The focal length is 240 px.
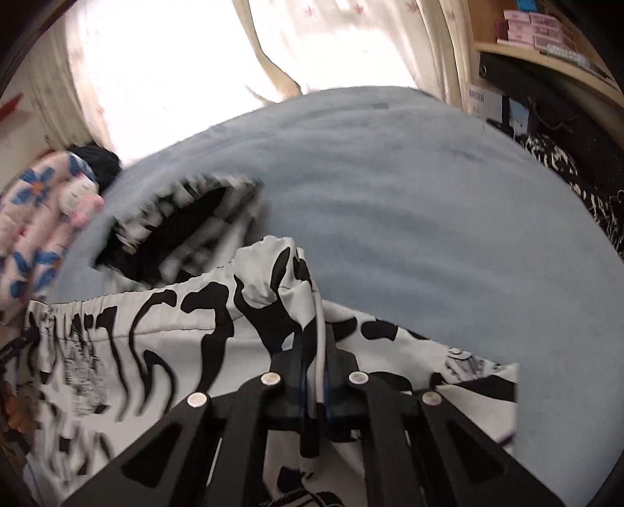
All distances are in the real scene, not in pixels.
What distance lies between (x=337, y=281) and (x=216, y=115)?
41.34 inches

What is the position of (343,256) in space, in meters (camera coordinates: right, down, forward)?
(0.029, -0.012, 0.233)

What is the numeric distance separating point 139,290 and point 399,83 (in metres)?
1.153

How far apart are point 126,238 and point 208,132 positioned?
700 millimetres

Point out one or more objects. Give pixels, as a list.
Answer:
- wooden shelf [547,61]

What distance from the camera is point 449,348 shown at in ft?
0.486

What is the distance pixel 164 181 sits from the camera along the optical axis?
51.1cm

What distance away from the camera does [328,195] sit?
300mm

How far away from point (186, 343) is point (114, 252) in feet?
0.854

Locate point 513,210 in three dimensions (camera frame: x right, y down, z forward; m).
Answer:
(0.251, -0.072, 0.213)

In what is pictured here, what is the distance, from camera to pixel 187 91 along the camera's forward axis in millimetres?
733

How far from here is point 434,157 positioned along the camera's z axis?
311 millimetres

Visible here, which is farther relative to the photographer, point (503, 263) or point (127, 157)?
point (127, 157)

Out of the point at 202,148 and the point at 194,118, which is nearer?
the point at 202,148

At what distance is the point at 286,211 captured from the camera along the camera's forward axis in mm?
298

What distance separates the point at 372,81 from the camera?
0.770 meters

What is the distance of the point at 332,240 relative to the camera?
24.9 centimetres

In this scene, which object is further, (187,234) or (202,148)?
(202,148)
